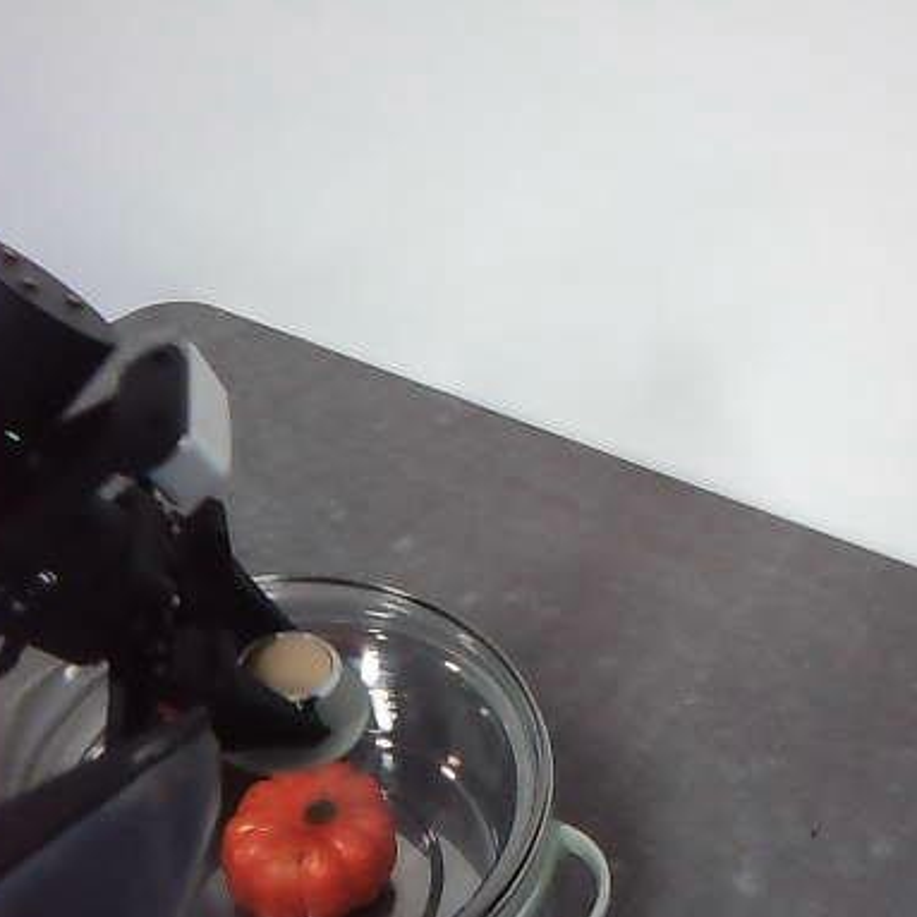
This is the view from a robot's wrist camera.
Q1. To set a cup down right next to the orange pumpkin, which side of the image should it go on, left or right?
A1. Left.

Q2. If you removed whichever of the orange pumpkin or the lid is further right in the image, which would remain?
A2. The orange pumpkin.

